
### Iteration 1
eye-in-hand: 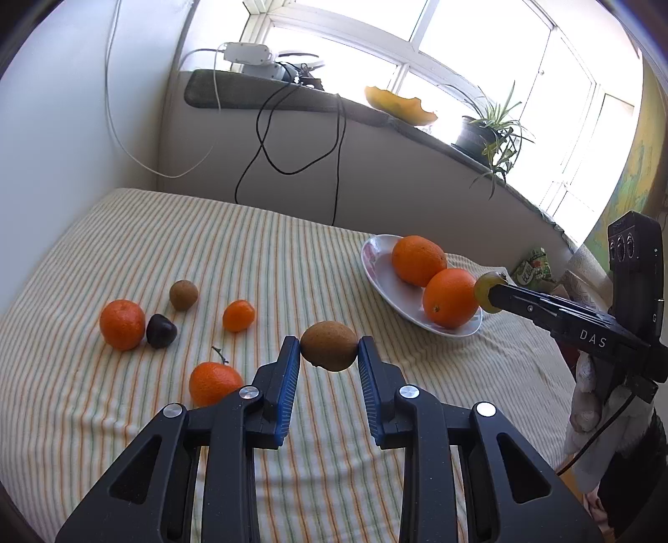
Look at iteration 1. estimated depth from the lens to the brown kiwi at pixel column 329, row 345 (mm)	111
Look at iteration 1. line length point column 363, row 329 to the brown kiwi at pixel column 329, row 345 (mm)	142

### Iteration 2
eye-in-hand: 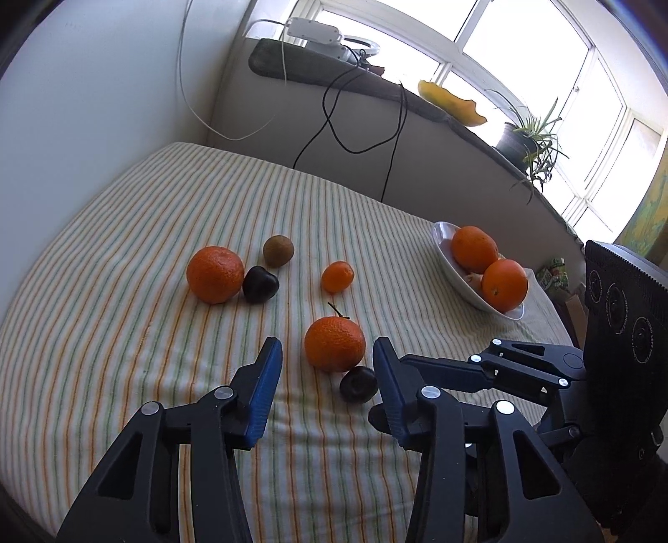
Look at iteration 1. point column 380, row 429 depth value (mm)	67
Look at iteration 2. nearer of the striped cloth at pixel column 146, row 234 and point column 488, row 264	striped cloth at pixel column 146, row 234

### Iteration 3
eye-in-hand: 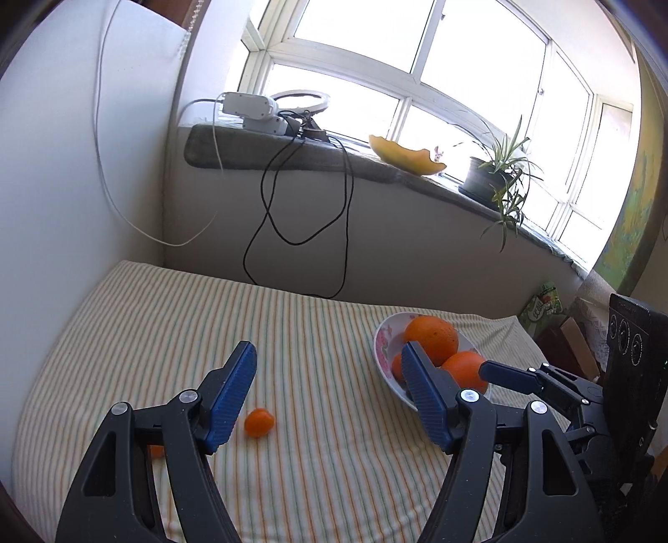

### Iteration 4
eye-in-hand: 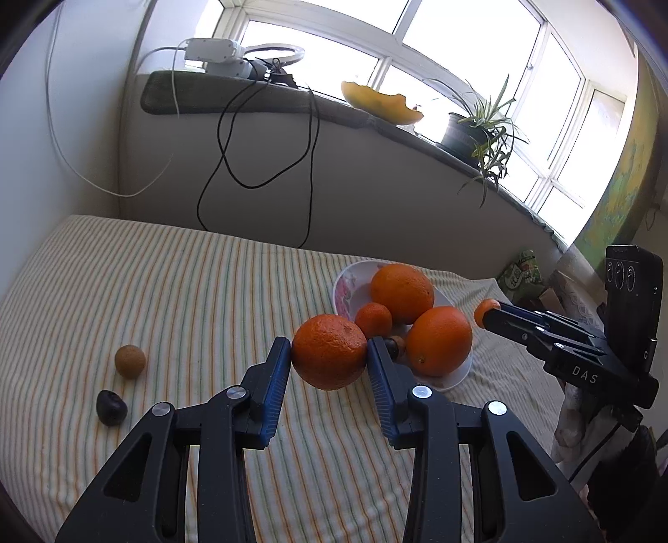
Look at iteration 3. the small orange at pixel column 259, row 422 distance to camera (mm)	187

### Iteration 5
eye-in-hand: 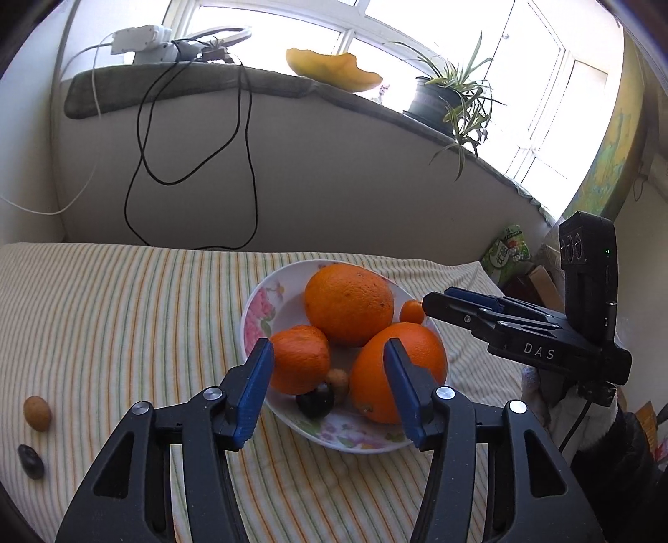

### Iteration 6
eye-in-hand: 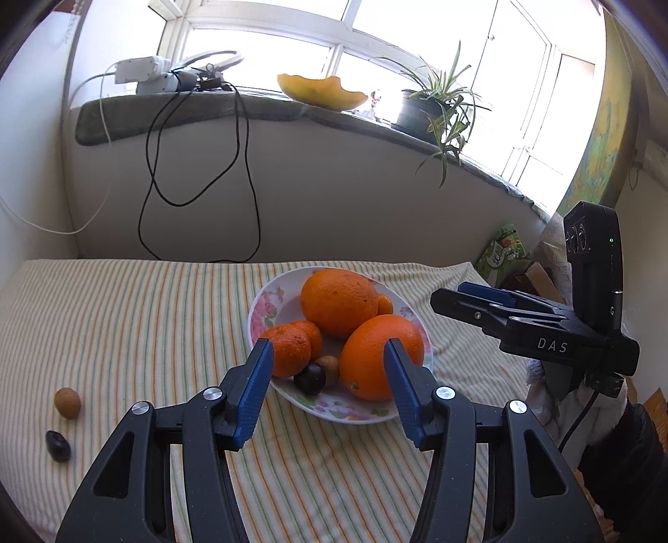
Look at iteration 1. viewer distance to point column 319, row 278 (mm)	282
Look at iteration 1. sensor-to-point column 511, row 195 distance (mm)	588
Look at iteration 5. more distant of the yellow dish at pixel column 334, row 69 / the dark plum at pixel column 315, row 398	yellow dish
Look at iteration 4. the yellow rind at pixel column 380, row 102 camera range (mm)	388
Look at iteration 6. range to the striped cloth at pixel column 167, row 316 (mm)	212
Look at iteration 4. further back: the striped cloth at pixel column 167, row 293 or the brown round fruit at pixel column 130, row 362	striped cloth
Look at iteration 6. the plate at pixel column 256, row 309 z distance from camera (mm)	218
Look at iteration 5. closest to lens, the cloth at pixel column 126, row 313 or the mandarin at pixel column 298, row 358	mandarin
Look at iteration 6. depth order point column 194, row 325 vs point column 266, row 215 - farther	point column 266, row 215
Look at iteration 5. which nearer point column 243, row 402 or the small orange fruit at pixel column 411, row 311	point column 243, row 402
